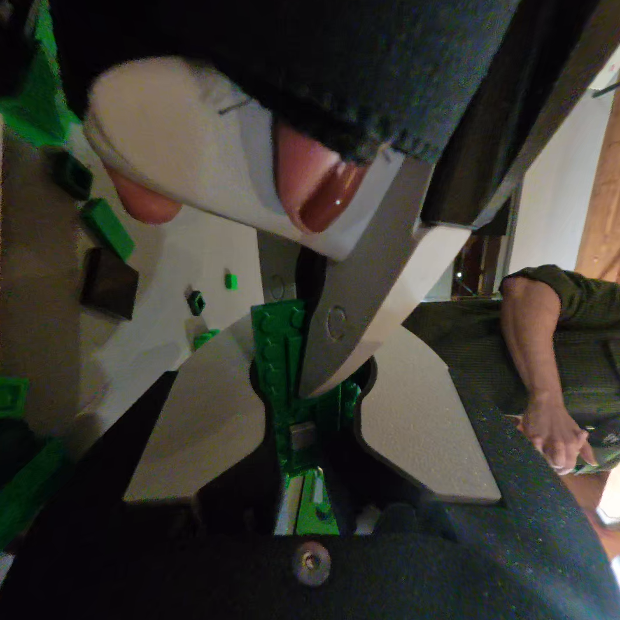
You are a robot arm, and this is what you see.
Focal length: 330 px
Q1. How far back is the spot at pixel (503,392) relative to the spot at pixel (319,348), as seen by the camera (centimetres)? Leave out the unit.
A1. 59.0

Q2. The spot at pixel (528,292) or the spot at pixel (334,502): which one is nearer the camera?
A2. spot at pixel (334,502)

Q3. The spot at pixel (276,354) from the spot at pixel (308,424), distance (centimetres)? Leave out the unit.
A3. 2.8

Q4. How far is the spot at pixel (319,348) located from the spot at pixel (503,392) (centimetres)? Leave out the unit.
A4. 73.4

